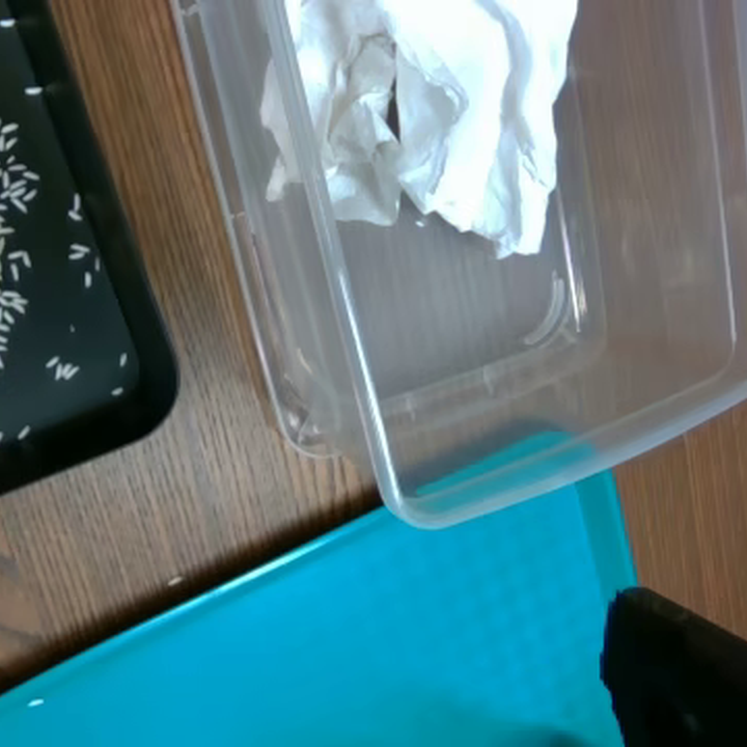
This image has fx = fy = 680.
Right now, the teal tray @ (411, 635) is 28.7 centimetres from the gripper tips.
